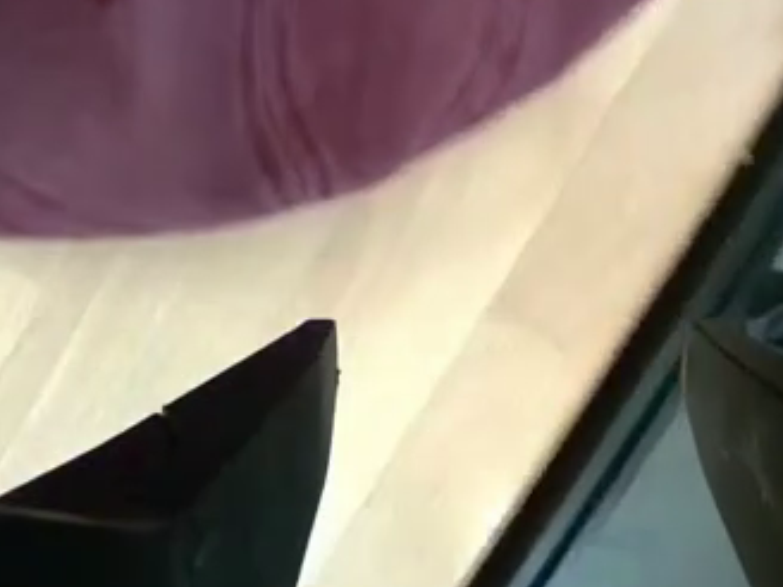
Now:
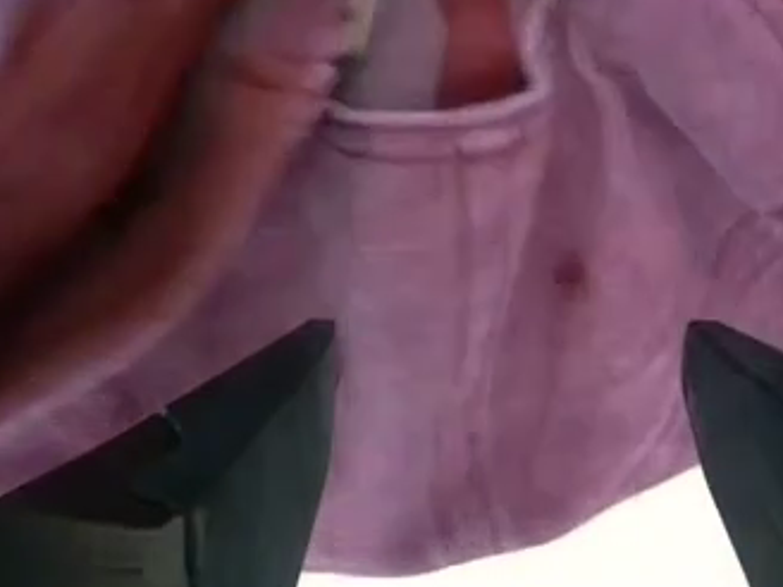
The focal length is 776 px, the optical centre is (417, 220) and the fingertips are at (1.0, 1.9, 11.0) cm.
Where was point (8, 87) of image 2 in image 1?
out of view
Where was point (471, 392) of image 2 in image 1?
[279, 34]
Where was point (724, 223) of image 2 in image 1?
out of view
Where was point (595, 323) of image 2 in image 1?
out of view
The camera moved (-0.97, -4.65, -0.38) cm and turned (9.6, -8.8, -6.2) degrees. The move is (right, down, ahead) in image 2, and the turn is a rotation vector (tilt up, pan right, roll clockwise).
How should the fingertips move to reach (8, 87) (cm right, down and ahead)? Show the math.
In image 1: out of view, so can't triangulate
Estimated depth ≈ 12.1 cm
Right of the camera = (x − centre x) × depth ÷ focal length = (8 − 417) × 12.1 ÷ 776 = -6.4 cm
Down from the camera = (y − centre y) × depth ÷ focal length = (87 − 220) × 12.1 ÷ 776 = -2.1 cm
From the fingertips = (right, down, depth) − fingertips = (-6.4, -2.1, 12.1) − (1.0, 1.9, 11.0) = (-7.4, -4.0, 1.1) cm
If I closed now, would that point be between the fingertips? no
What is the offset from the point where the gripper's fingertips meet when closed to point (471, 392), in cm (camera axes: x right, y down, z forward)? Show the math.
In image 1: (279, 34)
Lens distortion: small
Without the rotation = (279, 34) rotated by (-9.6, 8.8, 6.2) degrees = (415, 162)
Disparity in y = 162 − 392 = -230 px
Pixels from centre = 162 − 220 = -58 px
Depth = (focal length × move down − pixels from centre × move ahead) ÷ disparity = (776 × (-4.65) − (-58) × (-0.38)) ÷ (-230) = (-3608.4 − 22.04) ÷ (-230) = -3630.44 ÷ (-230) = 15.8 cm
Right of the camera = (x − centre x) × depth ÷ focal length = (471 − 417) × 15.8 ÷ 776 = 1.1 cm
Down from the camera = (y − centre y) × depth ÷ focal length = (392 − 220) × 15.8 ÷ 776 = 3.5 cm
From the fingertips = (right, down, depth) − fingertips = (1.1, 3.5, 15.8) − (1.0, 1.9, 11.0) = (0.1, 1.6, 4.8) cm
If I closed now, would that point be between the fingertips? no
